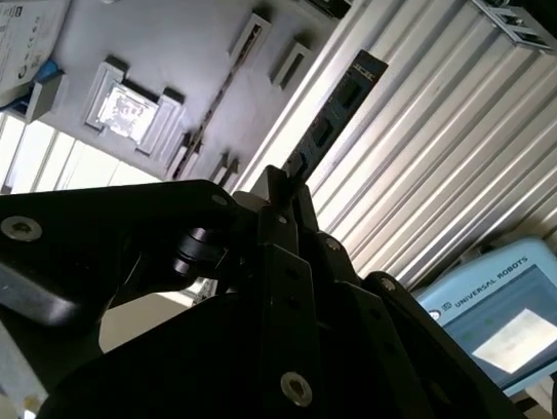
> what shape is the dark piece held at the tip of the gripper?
a long, thin rectangle
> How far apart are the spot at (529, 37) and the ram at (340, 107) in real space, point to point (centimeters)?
24.1
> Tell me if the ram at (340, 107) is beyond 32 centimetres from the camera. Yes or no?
no
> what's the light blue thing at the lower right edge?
it's a universal robots control tablet with a screen.
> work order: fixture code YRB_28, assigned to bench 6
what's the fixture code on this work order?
the fixture code is YRB_28.
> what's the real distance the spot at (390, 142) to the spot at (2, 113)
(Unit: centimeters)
32.2
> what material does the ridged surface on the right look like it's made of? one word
metal
